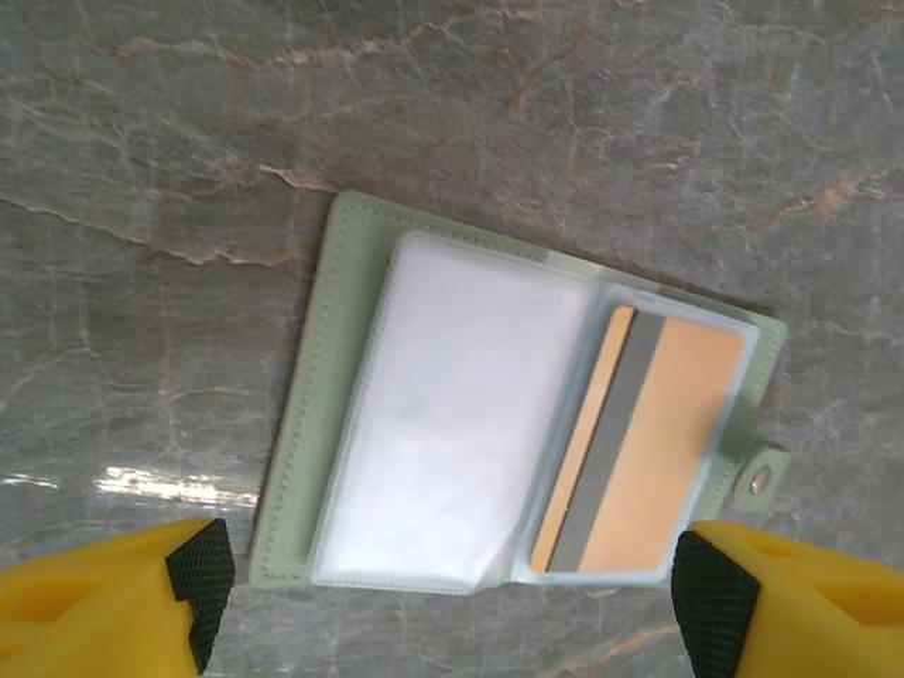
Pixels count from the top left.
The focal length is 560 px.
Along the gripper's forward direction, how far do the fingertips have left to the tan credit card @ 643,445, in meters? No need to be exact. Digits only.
0.07
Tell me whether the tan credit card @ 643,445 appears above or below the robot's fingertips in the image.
above
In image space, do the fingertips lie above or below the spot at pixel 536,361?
below
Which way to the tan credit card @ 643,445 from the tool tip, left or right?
right
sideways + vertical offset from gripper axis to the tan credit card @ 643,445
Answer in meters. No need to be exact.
right 0.06, down 0.03
